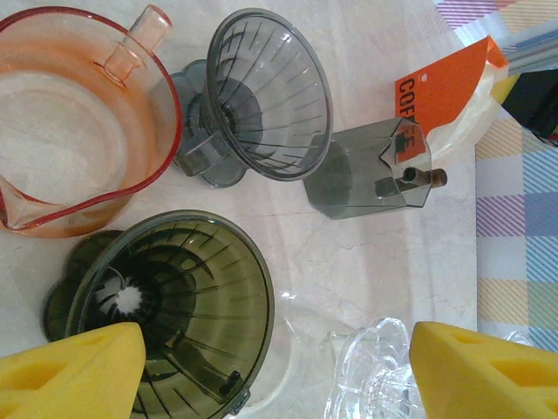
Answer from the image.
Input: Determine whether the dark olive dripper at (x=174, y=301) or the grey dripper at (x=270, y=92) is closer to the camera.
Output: dark olive dripper
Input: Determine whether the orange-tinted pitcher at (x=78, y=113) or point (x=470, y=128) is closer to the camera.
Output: orange-tinted pitcher at (x=78, y=113)
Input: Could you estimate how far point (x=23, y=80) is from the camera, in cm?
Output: 18.9
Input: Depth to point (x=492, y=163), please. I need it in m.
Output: 0.755
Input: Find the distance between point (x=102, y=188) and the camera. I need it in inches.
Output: 8.4
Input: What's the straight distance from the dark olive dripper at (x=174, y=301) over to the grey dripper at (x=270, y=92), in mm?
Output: 164
